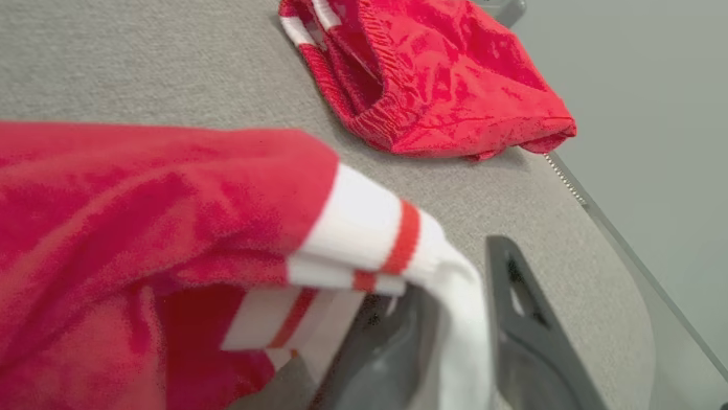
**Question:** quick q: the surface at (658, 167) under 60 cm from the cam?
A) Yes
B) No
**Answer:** B

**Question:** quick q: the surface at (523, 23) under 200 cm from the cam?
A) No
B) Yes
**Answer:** B

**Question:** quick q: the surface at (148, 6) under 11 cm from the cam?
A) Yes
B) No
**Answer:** B

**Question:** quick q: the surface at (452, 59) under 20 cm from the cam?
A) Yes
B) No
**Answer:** B

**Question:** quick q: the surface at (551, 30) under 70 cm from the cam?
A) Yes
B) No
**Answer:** B

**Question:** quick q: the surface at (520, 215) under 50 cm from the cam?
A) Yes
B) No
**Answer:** A

